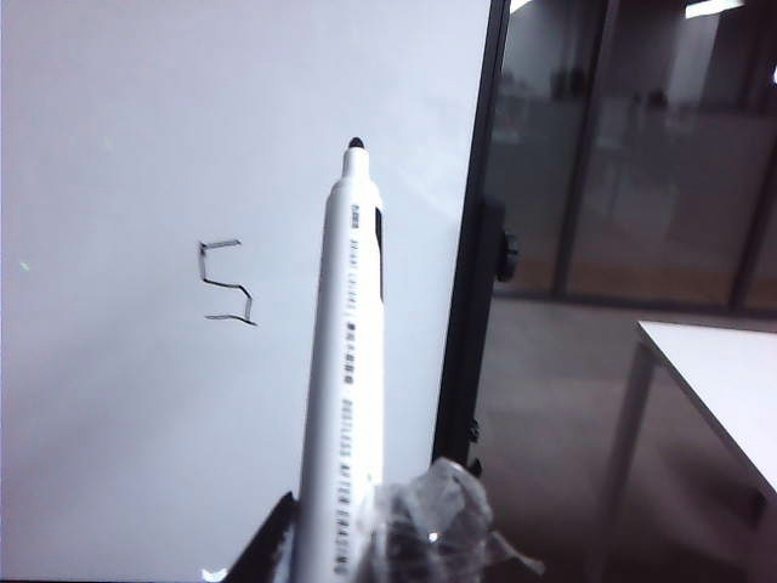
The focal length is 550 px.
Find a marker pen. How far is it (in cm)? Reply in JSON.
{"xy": [344, 424], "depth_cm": 9.9}
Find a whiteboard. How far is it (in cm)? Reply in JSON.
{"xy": [171, 124], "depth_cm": 47.3}
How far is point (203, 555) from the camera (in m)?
0.639
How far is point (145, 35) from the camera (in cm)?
44.6
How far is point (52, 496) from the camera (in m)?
0.600
